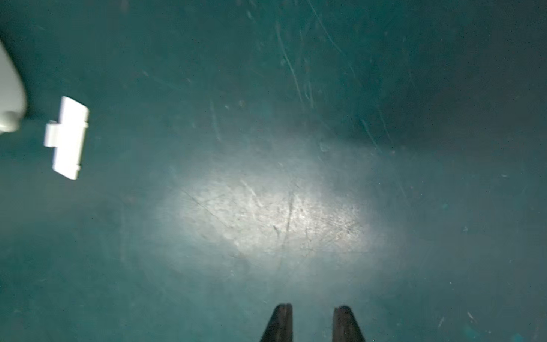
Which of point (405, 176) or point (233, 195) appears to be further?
point (233, 195)

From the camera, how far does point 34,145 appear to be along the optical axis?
225mm

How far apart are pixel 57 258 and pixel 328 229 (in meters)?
0.247

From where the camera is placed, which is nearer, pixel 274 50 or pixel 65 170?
pixel 274 50

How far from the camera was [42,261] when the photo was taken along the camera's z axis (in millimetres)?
257

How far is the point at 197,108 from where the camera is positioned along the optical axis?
0.186 metres

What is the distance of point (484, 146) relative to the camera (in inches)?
5.78

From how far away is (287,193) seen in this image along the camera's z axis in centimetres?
18.5

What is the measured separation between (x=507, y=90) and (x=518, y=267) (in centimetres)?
11.6

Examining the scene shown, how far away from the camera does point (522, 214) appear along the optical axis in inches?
5.90

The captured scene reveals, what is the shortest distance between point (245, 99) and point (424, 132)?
120 mm

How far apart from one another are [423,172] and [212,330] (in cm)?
21.8

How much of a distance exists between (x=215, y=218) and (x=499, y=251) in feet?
0.687

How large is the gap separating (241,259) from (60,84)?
17.9 centimetres

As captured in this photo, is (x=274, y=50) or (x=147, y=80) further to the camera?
(x=147, y=80)

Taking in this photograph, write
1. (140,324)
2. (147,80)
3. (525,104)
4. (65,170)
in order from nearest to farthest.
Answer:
(525,104)
(147,80)
(65,170)
(140,324)

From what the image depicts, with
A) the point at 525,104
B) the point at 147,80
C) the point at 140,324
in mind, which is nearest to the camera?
the point at 525,104

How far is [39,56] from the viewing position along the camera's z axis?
0.204 m

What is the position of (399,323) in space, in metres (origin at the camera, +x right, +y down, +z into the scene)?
(0.101, 0.115, 0.189)

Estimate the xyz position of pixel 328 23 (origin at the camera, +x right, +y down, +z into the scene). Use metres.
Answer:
(0.034, -0.083, 0.153)

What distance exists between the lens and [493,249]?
0.522 ft

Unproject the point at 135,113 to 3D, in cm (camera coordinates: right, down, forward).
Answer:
(-9.8, -3.9, 19.8)

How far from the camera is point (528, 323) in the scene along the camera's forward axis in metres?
0.164
